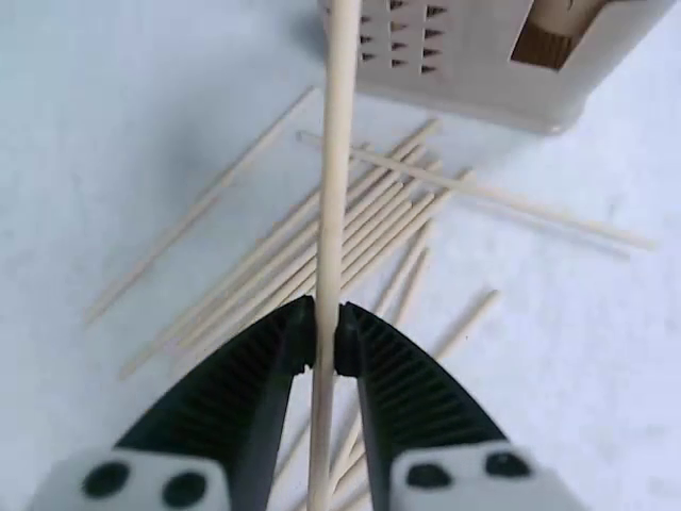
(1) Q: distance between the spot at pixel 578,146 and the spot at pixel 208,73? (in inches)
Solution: 8.6
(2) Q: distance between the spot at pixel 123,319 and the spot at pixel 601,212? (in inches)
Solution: 10.7
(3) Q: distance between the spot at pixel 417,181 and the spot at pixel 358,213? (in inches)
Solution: 1.5
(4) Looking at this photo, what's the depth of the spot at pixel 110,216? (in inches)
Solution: 11.4
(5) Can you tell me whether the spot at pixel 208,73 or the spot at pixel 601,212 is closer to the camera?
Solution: spot at pixel 601,212
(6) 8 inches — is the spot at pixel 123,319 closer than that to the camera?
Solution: No
